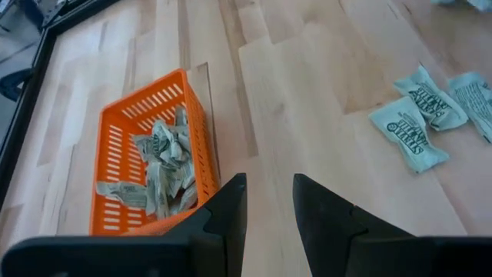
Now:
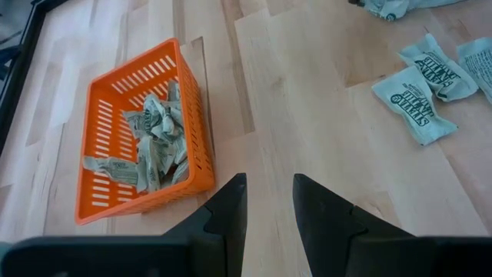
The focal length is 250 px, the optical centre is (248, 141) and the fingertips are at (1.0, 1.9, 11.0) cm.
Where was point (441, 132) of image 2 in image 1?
[435, 161]
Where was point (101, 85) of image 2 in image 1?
[112, 111]
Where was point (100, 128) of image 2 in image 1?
[111, 153]
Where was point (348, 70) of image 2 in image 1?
[346, 98]
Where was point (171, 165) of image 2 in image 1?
[179, 189]
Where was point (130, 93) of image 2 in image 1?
[139, 118]
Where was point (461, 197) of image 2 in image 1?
[456, 223]
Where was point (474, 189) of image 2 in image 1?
[466, 216]
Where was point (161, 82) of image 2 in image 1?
[169, 108]
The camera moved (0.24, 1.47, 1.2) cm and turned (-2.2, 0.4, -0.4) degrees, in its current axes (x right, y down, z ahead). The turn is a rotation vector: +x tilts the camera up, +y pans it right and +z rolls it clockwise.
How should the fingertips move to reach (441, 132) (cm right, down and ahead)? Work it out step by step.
Match in image 1: (435, 161)
Lens distortion: small
Corrected for the turn = (435, 161) rotated by (2.2, -0.4, 0.4) degrees = (432, 153)
Shift in y = 153 - 132 = 21 px
Pixels from centre = 153 - 141 = 12 px
Depth = (focal length * move down - pixels from centre * move ahead) / shift = (250 * 1.47 - 12 * 1.2) / 21 = (367.5 - 14.4) / 21 = 353.1 / 21 = 16.8 cm
Right of the camera ~ 13.2 cm
Down from the camera ~ -0.6 cm
Offset = (right, down, depth) - fingertips = (13.2, -0.6, 16.8) - (1.0, 1.9, 11.0) = (12.2, -2.5, 5.8) cm
Between the fingers? no
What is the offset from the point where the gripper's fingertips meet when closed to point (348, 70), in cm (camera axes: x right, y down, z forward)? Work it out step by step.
Match in image 1: (346, 98)
Lens distortion: small
Corrected for the turn = (346, 98) rotated by (2.2, -0.4, 0.4) degrees = (345, 89)
Shift in y = 89 - 70 = 19 px
Pixels from centre = 89 - 141 = -52 px
Depth = (focal length * move down - pixels from centre * move ahead) / shift = (250 * 1.47 - (-52) * 1.2) / 19 = (367.5 - (-62.4)) / 19 = 429.9 / 19 = 22.6 cm
Right of the camera ~ 9.2 cm
Down from the camera ~ -6.4 cm
Offset = (right, down, depth) - fingertips = (9.2, -6.4, 22.6) - (1.0, 1.9, 11.0) = (8.2, -8.3, 11.6) cm
Between the fingers? no
